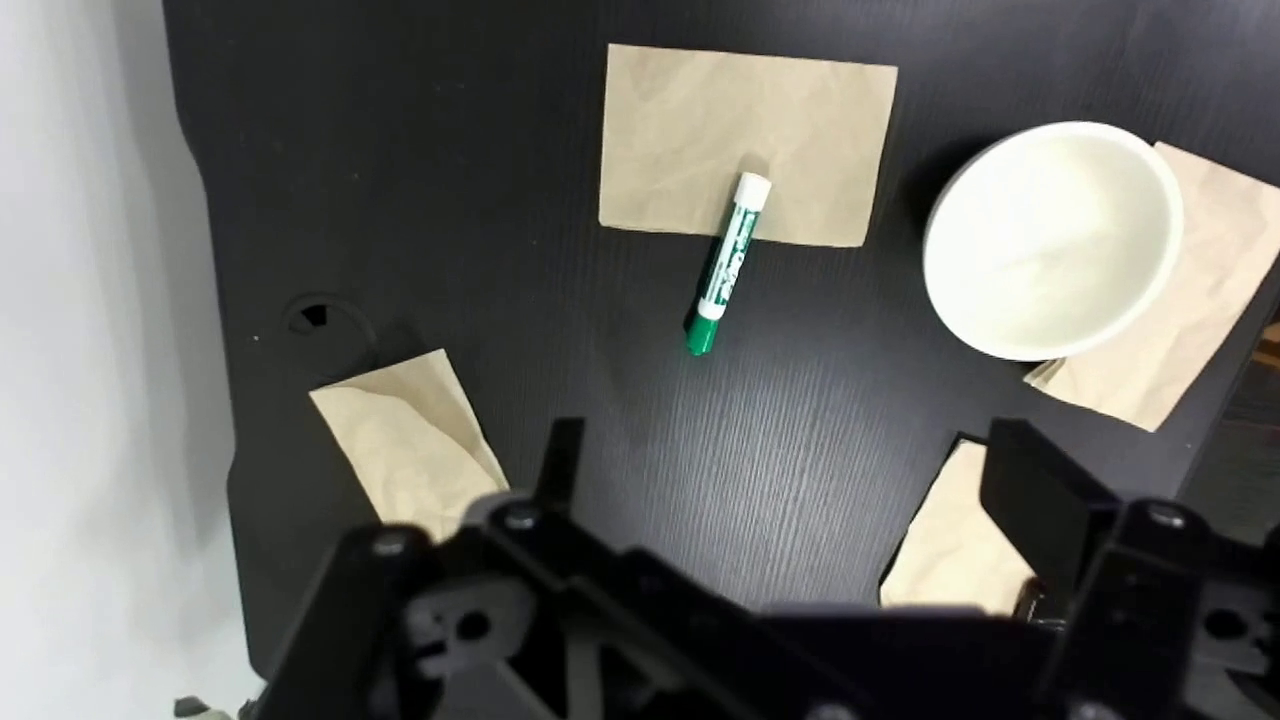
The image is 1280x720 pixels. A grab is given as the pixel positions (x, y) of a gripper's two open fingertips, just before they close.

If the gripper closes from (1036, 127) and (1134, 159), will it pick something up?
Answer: No

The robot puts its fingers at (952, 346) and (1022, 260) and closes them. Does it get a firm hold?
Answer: Yes

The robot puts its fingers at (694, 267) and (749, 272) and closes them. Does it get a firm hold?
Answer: Yes

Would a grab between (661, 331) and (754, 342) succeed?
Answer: No

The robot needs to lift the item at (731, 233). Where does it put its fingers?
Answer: [[694, 259], [751, 276]]

